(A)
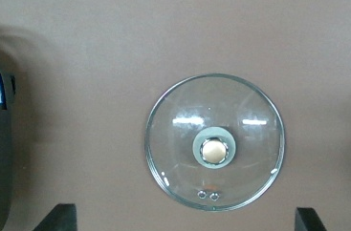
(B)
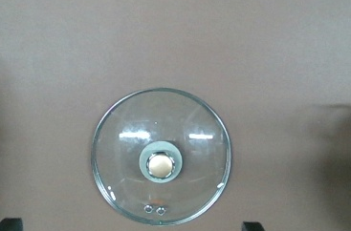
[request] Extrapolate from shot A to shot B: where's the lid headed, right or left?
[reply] left
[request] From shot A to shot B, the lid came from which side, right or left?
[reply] right
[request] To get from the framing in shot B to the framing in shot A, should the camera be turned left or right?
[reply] left
